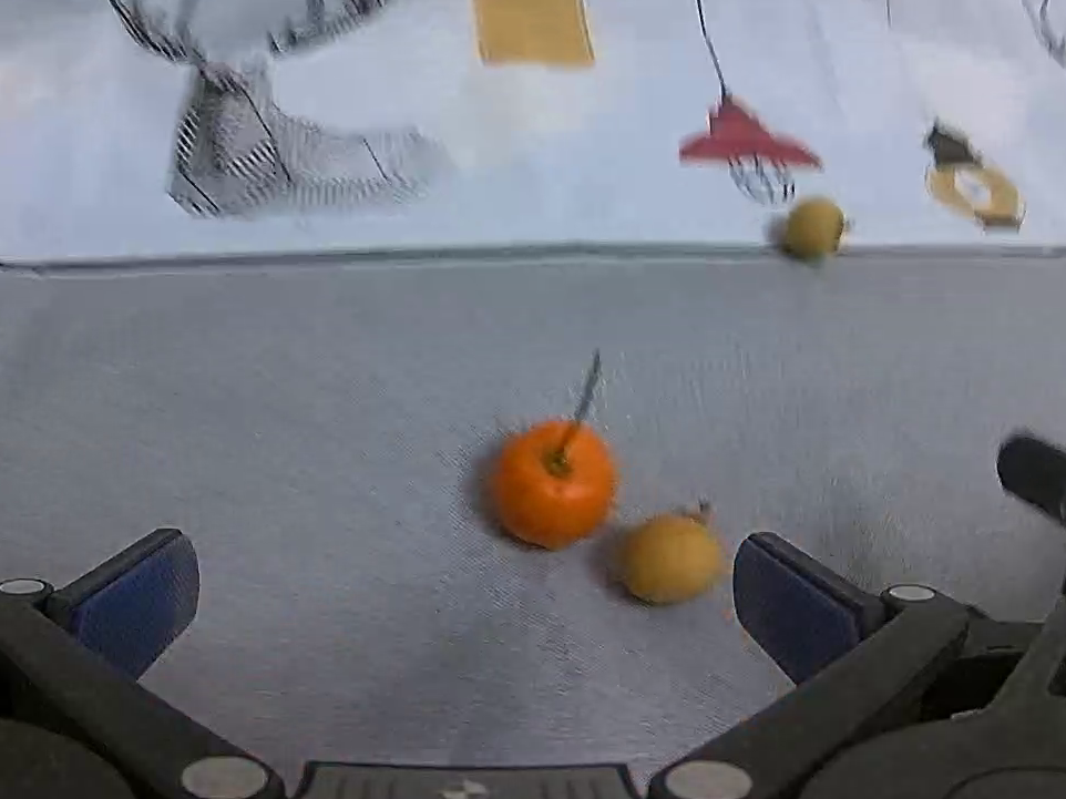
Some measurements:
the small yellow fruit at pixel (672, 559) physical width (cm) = 3
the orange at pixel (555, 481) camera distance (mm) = 248
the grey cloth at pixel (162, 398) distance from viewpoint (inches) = 11
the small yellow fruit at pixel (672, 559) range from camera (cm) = 24
